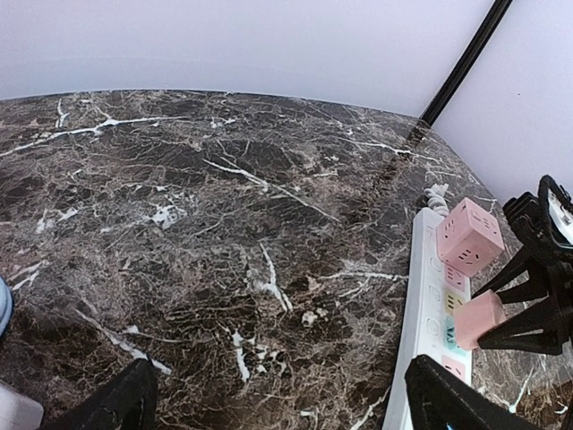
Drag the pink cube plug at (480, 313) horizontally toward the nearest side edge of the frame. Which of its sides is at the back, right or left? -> Left
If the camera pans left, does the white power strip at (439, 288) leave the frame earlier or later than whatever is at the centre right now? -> Earlier
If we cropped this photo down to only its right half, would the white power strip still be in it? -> Yes
